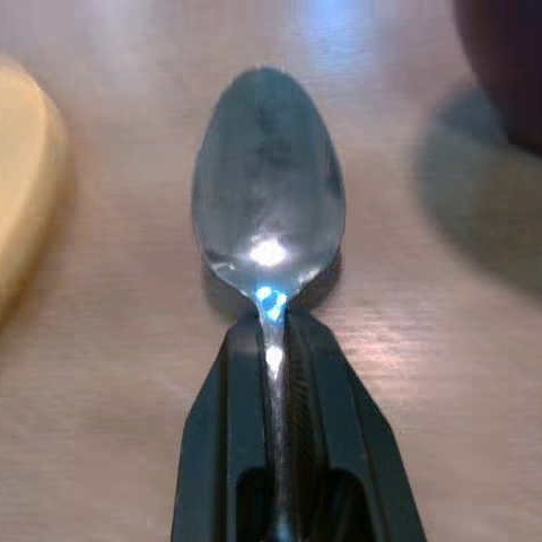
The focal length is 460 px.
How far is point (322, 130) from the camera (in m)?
0.121
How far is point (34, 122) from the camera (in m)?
0.159
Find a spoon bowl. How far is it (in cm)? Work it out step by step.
Position in the image: (271, 182)
Edge pixels: (192, 184), (342, 184)
Span in the image = 342 − 192 = 150 px
Actual span ≈ 3.8 cm
Distance from the camera = focal length × actual span ÷ span in the image = 460 × 3.8 ÷ 150 = 11.7 cm
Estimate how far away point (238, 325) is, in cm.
9.6
